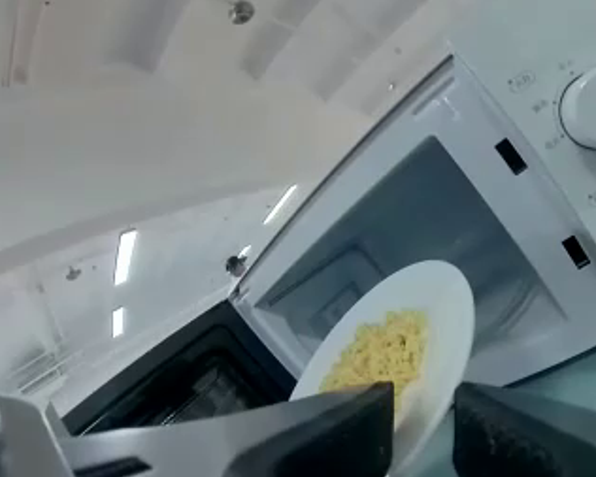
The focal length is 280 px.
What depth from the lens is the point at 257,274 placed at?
32.7 cm

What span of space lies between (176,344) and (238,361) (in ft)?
0.23

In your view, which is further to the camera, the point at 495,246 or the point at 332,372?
the point at 495,246

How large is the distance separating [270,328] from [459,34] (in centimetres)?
34.2

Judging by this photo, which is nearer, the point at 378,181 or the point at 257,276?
the point at 378,181

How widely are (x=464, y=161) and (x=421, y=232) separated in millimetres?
330

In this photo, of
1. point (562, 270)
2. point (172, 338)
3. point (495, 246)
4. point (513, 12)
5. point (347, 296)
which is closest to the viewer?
point (513, 12)

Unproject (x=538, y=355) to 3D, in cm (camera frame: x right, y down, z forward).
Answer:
(18.3, 10.0, 16.1)

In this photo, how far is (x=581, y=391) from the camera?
0.12 m

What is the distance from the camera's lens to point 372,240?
0.53m

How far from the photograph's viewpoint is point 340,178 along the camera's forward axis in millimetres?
222

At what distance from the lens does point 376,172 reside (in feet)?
0.66

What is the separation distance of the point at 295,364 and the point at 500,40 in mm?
369

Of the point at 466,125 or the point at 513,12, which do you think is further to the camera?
the point at 466,125

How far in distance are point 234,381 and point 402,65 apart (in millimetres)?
4818

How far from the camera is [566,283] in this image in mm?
132

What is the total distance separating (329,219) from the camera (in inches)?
9.53

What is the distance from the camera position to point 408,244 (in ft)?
1.61

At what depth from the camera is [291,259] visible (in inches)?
11.27

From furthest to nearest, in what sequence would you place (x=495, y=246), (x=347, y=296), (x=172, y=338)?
(x=347, y=296) → (x=495, y=246) → (x=172, y=338)

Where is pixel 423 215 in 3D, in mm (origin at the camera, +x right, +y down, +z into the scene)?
(210, -40, 454)

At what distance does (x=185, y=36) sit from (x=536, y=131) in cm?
327.7

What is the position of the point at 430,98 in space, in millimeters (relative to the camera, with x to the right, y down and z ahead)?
(79, -93, 159)
